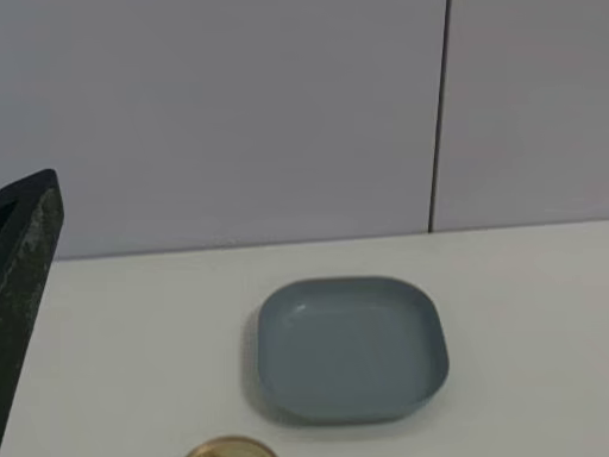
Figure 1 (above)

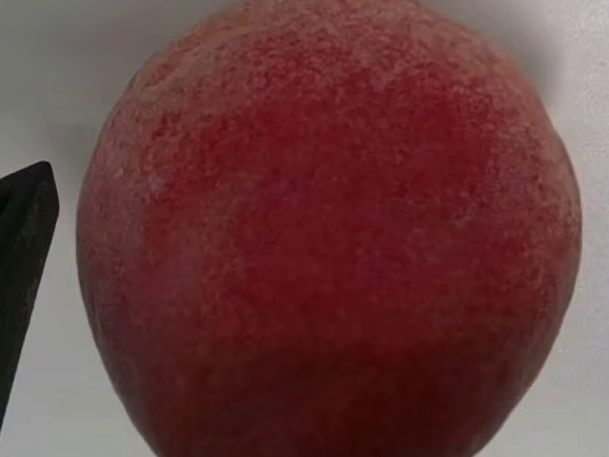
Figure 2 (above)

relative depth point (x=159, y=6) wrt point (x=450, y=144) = 5.0 centimeters
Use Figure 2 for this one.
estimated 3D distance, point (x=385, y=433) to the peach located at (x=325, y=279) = 1.8 centimeters
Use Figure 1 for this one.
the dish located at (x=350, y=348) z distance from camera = 56.7 centimeters
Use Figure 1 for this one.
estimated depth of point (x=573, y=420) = 51.4 centimeters
